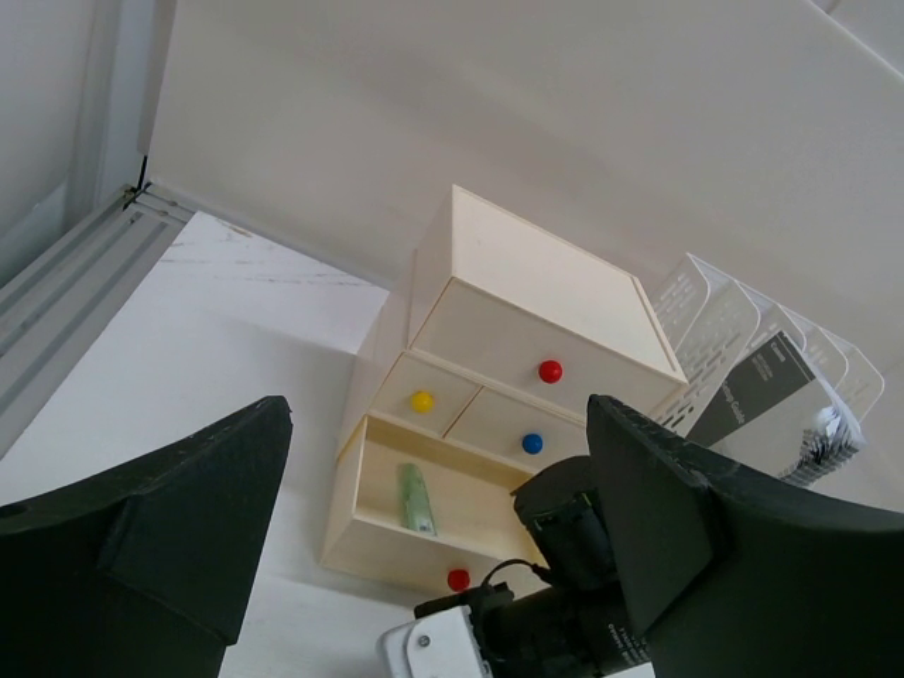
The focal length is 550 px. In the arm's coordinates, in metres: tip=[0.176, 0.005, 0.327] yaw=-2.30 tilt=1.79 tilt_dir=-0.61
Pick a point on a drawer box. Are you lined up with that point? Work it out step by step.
Drawer box: pixel (495, 424)
Spot straight below the gripper: below the image
Gap right in the image ≈ 0.154 m
Gap up in the image ≈ 0.242 m
Image right, in the arm's axes = (cos(yaw), sin(yaw)) = (cos(-2.30), sin(-2.30)) = (-0.666, -0.746)
Image up, in the arm's axes = (-sin(yaw), cos(yaw)) = (0.746, -0.666)
Move = gap right × image right + gap up × image up = 0.154 × (-0.666, -0.746) + 0.242 × (0.746, -0.666) = (0.078, -0.276) m
Target = tip + move = (0.176, 0.005) + (0.078, -0.276) = (0.254, -0.271) m
Distance to move = √(0.078² + (-0.276)²) = 0.287 m
Lined up (within 0.02 m)? 0.287 ≥ 0.02, so no
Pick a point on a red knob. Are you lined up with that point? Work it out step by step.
Red knob: pixel (551, 367)
Spot straight below the gripper: below the image
Gap right in the image ≈ 0.158 m
Gap up in the image ≈ 0.235 m
Image right, in the arm's axes = (cos(yaw), sin(yaw)) = (cos(-2.30), sin(-2.30)) = (-0.666, -0.746)
Image up, in the arm's axes = (-sin(yaw), cos(yaw)) = (0.746, -0.666)
Move = gap right × image right + gap up × image up = 0.158 × (-0.666, -0.746) + 0.235 × (0.746, -0.666) = (0.070, -0.274) m
Target = tip + move = (0.176, 0.005) + (0.070, -0.274) = (0.246, -0.269) m
Distance to move = √(0.070² + (-0.274)²) = 0.283 m
Lined up (within 0.02 m)? 0.283 ≥ 0.02, so no
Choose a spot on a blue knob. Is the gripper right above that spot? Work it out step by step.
Blue knob: pixel (531, 444)
Spot straight below the gripper: below the image
Gap right in the image ≈ 0.193 m
Gap up in the image ≈ 0.237 m
Image right, in the arm's axes = (cos(yaw), sin(yaw)) = (cos(-2.30), sin(-2.30)) = (-0.666, -0.746)
Image up, in the arm's axes = (-sin(yaw), cos(yaw)) = (0.746, -0.666)
Move = gap right × image right + gap up × image up = 0.193 × (-0.666, -0.746) + 0.237 × (0.746, -0.666) = (0.048, -0.302) m
Target = tip + move = (0.176, 0.005) + (0.048, -0.302) = (0.224, -0.297) m
Distance to move = √(0.048² + (-0.302)²) = 0.306 m
Lined up (within 0.02 m)? 0.306 ≥ 0.02, so no
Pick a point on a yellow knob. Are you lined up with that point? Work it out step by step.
Yellow knob: pixel (421, 401)
Spot straight below the gripper: below the image
Gap right in the image ≈ 0.082 m
Gap up in the image ≈ 0.235 m
Image right, in the arm's axes = (cos(yaw), sin(yaw)) = (cos(-2.30), sin(-2.30)) = (-0.666, -0.746)
Image up, in the arm's axes = (-sin(yaw), cos(yaw)) = (0.746, -0.666)
Move = gap right × image right + gap up × image up = 0.082 × (-0.666, -0.746) + 0.235 × (0.746, -0.666) = (0.121, -0.218) m
Target = tip + move = (0.176, 0.005) + (0.121, -0.218) = (0.297, -0.213) m
Distance to move = √(0.121² + (-0.218)²) = 0.249 m
Lined up (within 0.02 m)? 0.249 ≥ 0.02, so no
